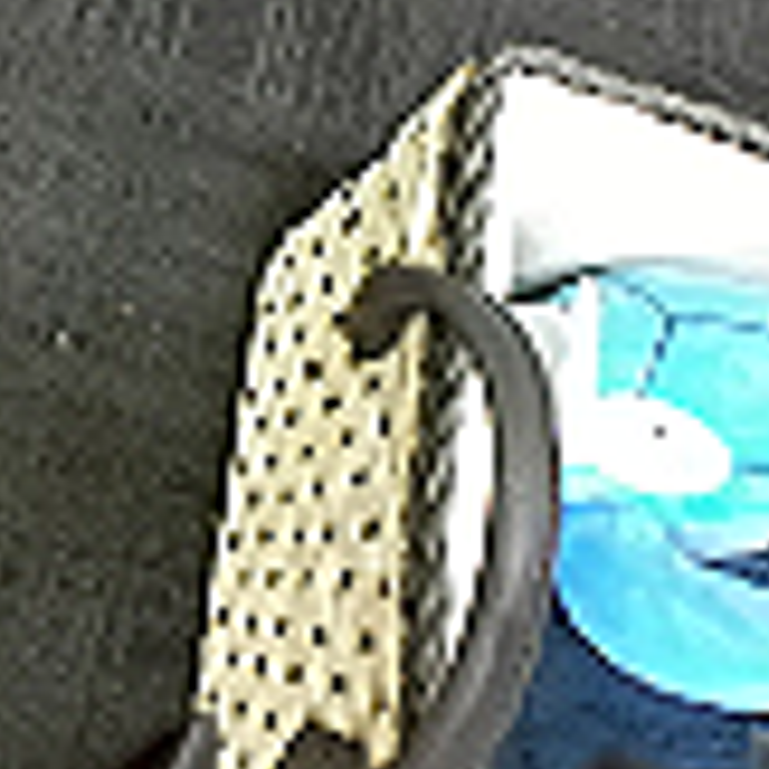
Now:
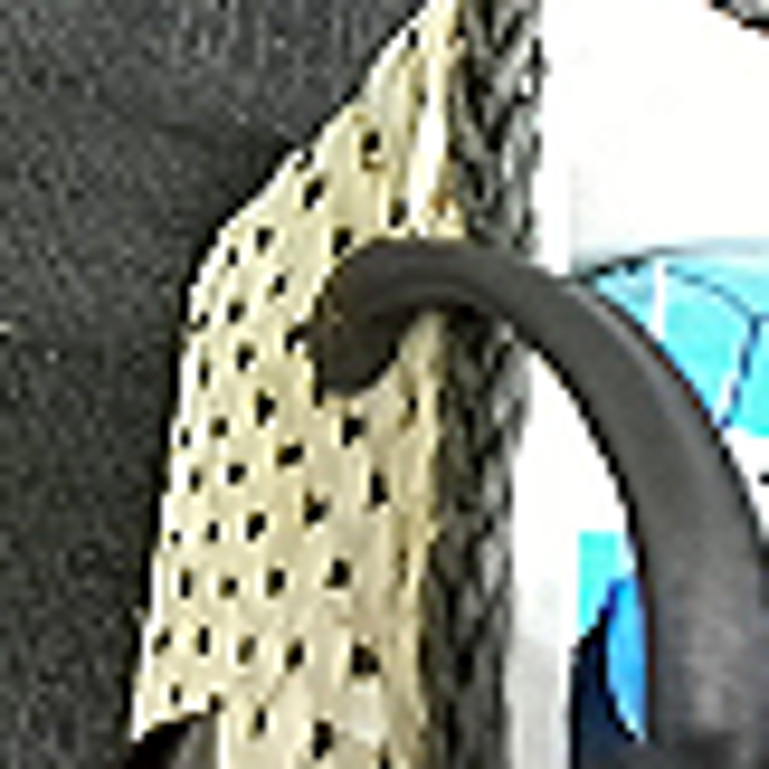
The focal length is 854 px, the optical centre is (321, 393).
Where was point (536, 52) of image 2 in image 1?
[489, 149]
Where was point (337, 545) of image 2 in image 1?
[358, 464]
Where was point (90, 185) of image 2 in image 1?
[185, 199]
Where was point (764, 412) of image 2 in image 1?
[671, 386]
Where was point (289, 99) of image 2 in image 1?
[338, 132]
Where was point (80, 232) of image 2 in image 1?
[176, 236]
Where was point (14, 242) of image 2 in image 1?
[128, 242]
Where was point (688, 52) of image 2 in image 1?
[610, 138]
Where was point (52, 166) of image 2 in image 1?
[157, 185]
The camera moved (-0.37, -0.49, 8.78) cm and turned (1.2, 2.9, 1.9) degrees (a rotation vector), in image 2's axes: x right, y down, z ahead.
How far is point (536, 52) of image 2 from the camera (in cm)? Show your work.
Same point in image 1: (489, 149)
Lens distortion: small
Without the rotation = (489, 149) rotated by (-1.2, -2.9, -1.9) degrees = (436, 166)
Shift in y = 166 - 52 = 114 px
Pixels from centre = 166 - 393 = -227 px
Depth = (focal length × move down - pixels from centre × move ahead) / shift = (854 × (-0.49) - (-227) × 8.78) / 114 = (-418.46 - (-1993.06)) / 114 = 1574.6 / 114 = 13.8 cm
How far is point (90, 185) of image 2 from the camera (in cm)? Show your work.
Same point in image 1: (185, 199)
Lens distortion: small
Without the rotation = (185, 199) rotated by (-1.2, -2.9, -1.9) degrees = (135, 221)
Shift in x = 135 - 90 = 45 px
Pixels from centre = 135 - 321 = -186 px
Depth = (focal length × move right - pixels from centre × move ahead) / shift = (854 × (-0.37) - (-186) × 8.78) / 45 = (-315.98 - (-1633.08)) / 45 = 1317.1 / 45 = 29.3 cm
